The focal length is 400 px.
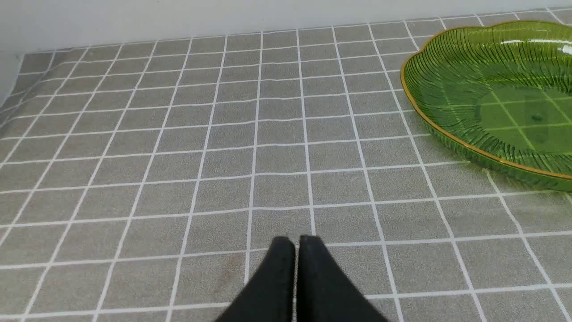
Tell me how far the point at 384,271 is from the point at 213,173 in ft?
0.570

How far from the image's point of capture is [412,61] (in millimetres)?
420

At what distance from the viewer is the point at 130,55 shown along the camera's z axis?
1.830 feet

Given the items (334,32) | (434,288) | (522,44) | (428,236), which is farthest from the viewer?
(334,32)

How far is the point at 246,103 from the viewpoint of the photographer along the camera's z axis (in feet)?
1.470

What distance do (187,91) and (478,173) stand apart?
0.324 meters

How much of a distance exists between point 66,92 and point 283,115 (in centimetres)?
27.7

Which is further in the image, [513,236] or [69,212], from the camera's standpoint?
[69,212]

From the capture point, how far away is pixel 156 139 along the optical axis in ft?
1.350

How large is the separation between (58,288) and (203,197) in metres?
0.123

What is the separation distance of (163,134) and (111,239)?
0.435 ft

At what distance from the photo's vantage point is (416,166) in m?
0.351

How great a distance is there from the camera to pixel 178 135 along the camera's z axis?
0.412 m

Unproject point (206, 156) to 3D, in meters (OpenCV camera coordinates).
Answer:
(-0.078, -0.009, 0.385)

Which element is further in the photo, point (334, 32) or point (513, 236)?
point (334, 32)

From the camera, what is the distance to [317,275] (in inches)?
3.54

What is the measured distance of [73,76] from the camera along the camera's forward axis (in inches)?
20.72

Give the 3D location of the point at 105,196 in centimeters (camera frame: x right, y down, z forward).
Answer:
(-15.9, 2.7, 35.4)

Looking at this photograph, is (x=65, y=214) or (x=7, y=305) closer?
(x=7, y=305)

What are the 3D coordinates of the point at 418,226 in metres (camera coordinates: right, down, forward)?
(0.097, 0.045, 0.303)

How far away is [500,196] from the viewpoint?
319 millimetres

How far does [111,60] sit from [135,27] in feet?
0.217

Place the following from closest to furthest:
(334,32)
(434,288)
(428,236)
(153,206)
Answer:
1. (434,288)
2. (428,236)
3. (153,206)
4. (334,32)
